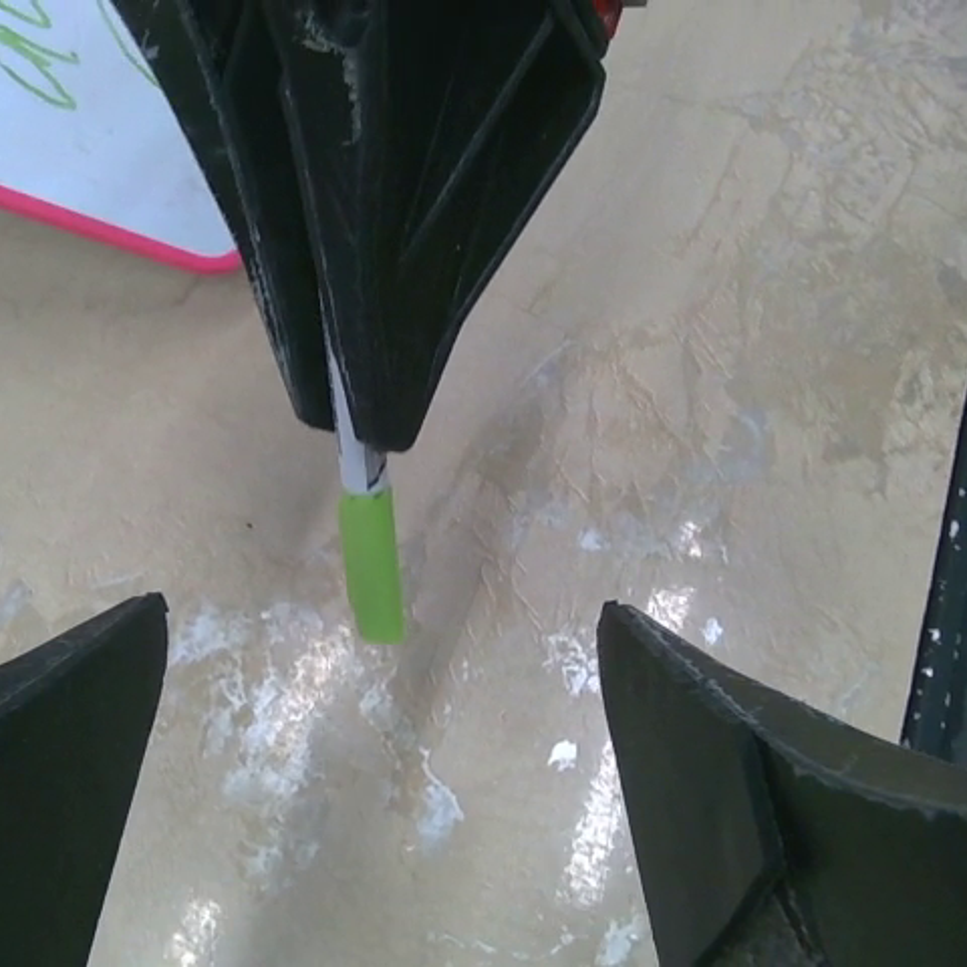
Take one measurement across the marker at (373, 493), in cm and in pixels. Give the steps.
True size ≈ 1.1 cm
Edges: (342, 497), (392, 492)
Size in the image = √((392 - 342)² + (497 - 492)²) = 50 px
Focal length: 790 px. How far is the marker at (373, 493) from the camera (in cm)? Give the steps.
Depth = focal length × true size / size in the image = 790 × 1.1 / 50 = 17.4 cm
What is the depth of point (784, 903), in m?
0.080
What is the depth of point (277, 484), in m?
0.297
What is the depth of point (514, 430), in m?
0.307
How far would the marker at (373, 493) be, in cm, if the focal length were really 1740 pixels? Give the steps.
Depth = focal length × true size / size in the image = 1740 × 1.1 / 50 = 38.3 cm
